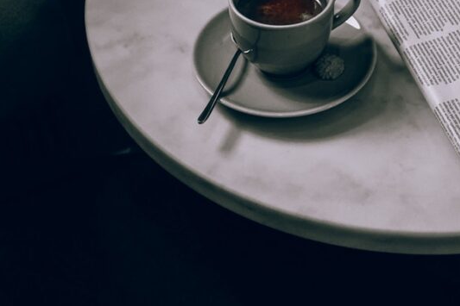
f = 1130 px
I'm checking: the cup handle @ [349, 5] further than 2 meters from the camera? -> No.
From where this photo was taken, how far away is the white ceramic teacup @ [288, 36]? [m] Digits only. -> 0.887
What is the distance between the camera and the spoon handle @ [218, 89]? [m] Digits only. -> 0.912
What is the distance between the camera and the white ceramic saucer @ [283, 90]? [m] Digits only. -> 0.927
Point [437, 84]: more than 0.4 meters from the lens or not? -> Yes.
